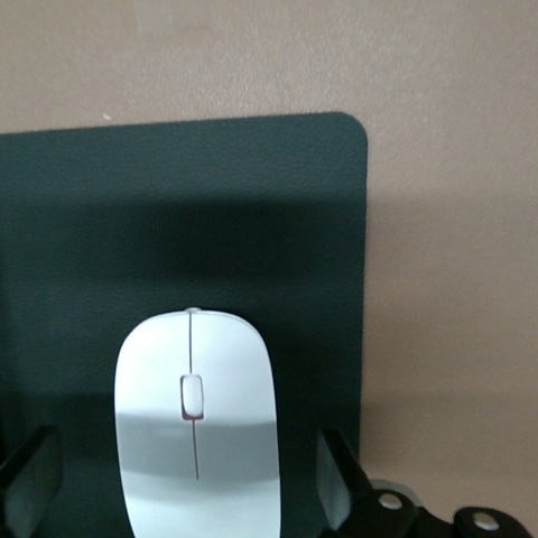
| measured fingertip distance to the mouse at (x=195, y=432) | 0.006 m. |
